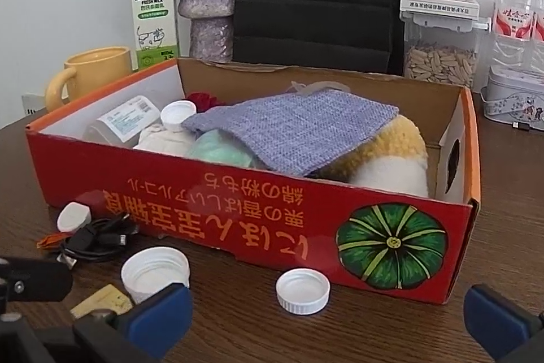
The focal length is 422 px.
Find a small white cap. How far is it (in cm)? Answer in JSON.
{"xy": [302, 291], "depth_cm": 22.9}
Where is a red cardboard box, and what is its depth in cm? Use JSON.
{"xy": [239, 210], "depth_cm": 23.4}
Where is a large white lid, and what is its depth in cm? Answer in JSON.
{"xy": [155, 272], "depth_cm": 22.8}
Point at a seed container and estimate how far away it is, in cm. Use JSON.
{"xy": [439, 41], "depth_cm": 51.6}
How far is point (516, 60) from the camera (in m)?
0.544
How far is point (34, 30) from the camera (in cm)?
96.8
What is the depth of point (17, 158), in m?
0.380
